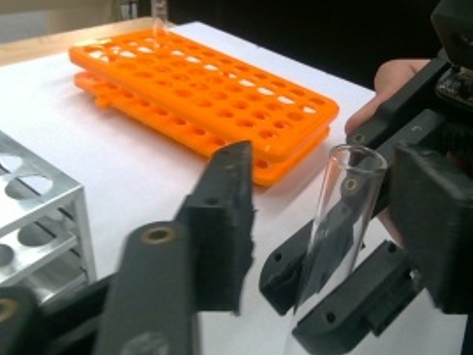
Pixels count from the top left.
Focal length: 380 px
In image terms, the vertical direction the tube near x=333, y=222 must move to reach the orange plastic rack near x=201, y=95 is up.
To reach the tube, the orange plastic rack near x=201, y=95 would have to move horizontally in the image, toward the right.
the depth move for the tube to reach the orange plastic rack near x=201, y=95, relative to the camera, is farther
